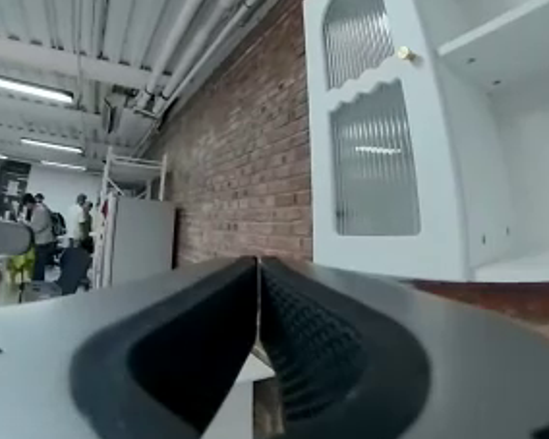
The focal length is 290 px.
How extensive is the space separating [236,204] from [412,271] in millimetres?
1259

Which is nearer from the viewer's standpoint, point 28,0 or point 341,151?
point 341,151

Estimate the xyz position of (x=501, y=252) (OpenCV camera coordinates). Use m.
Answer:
(0.360, 0.076, 0.424)

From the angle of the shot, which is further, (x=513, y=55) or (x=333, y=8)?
(x=333, y=8)

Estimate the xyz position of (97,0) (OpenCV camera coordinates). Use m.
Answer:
(-1.400, -1.572, 1.584)

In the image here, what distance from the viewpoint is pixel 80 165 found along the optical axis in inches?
159.76

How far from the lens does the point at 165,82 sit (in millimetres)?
2418

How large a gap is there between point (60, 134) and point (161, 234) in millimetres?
3050

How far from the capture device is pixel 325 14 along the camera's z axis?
53.6cm

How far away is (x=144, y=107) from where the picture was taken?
2.772 metres

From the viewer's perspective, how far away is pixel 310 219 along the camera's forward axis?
1.092 metres

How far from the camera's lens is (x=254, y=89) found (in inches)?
57.87

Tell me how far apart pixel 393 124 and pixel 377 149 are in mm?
51

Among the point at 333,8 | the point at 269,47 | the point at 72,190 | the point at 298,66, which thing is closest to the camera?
the point at 333,8

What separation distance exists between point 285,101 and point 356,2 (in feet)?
2.554

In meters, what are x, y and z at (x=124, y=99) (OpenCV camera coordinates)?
(-1.863, -1.369, 3.111)

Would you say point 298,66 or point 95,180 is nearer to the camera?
point 298,66

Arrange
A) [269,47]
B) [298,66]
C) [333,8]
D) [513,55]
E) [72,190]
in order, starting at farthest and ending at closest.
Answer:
[72,190], [269,47], [298,66], [333,8], [513,55]

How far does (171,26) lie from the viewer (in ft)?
6.375

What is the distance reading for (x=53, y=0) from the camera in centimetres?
152.3

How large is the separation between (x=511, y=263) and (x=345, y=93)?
1.280ft

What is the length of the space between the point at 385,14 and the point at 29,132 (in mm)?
5159

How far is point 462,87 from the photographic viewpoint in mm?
398
